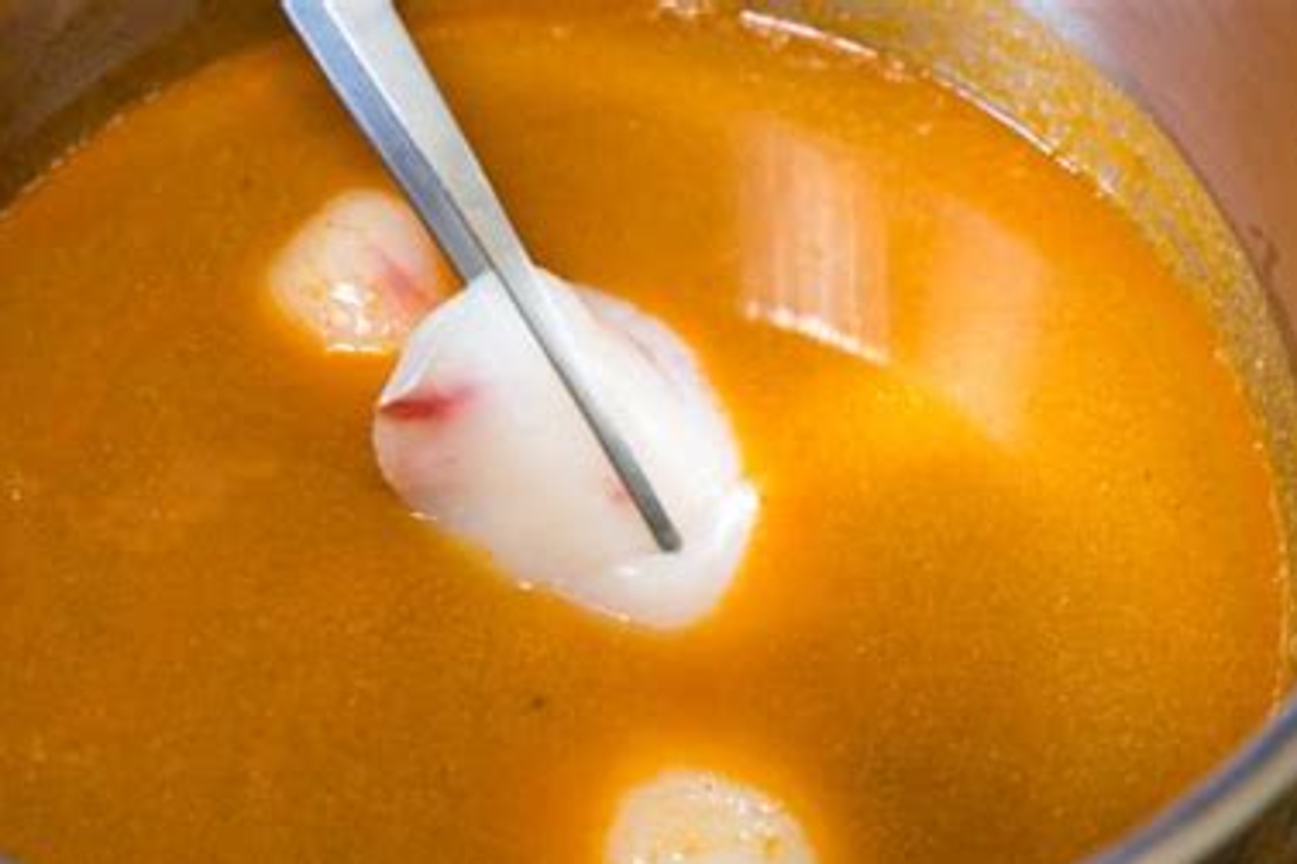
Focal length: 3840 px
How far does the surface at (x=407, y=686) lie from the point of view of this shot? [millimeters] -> 593 mm from the camera.
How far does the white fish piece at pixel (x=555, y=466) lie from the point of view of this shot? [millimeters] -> 614 mm from the camera.
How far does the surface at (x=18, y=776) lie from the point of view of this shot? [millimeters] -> 583 mm from the camera.
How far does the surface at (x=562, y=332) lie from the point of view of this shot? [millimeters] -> 620 mm from the camera.
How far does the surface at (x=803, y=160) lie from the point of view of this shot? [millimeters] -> 672 mm from the camera.
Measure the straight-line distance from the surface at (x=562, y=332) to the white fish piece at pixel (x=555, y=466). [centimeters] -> About 2.3 cm.
